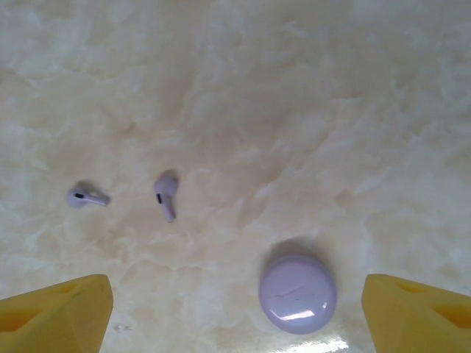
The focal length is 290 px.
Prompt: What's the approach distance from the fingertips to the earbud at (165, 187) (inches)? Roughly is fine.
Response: 5

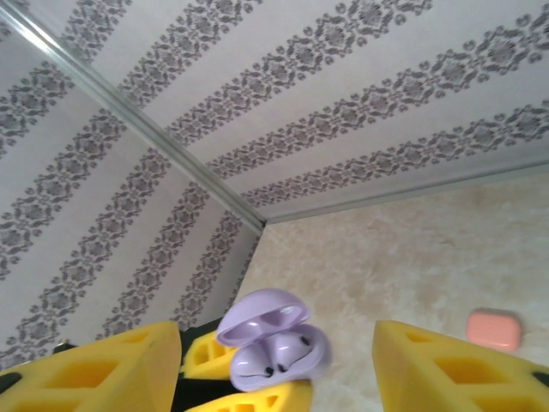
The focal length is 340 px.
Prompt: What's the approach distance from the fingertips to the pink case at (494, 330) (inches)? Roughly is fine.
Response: 10

